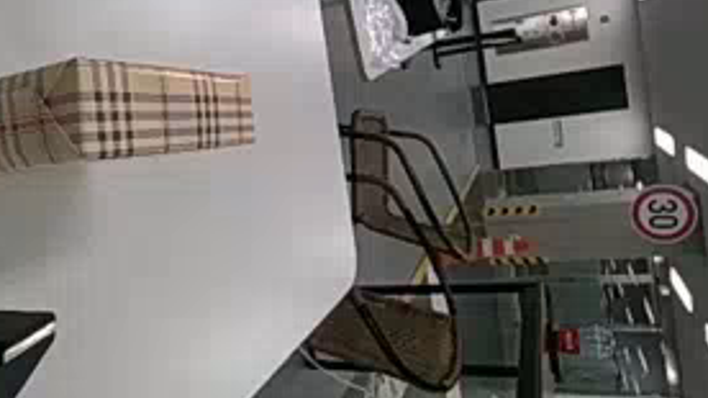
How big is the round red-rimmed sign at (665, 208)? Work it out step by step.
Physical span ≈ 44.5 cm
Edges: (665, 186), (665, 242)
Span in the image = 242 - 186 = 56 px
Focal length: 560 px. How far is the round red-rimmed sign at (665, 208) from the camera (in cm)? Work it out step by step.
Depth = focal length × physical span / span in the image = 560 × 44.5 / 56 = 445.0 cm
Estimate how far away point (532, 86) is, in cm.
953.6
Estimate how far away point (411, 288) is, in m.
2.136
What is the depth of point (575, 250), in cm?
737.4
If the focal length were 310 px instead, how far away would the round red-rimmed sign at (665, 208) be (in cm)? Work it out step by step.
Depth = focal length × physical span / span in the image = 310 × 44.5 / 56 = 246.3 cm
